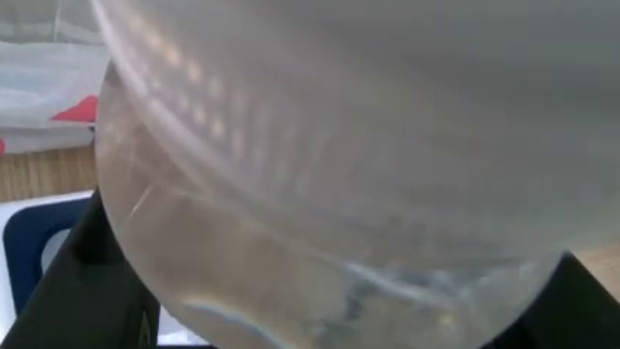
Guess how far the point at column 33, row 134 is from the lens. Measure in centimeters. 20.7 cm.
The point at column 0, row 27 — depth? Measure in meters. 0.229 m.
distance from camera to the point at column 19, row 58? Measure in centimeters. 17.7 cm.
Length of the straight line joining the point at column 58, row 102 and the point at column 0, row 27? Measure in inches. 3.3 in.
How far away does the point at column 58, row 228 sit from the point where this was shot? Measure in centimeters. 18.1 cm.
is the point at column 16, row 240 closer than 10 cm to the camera No.
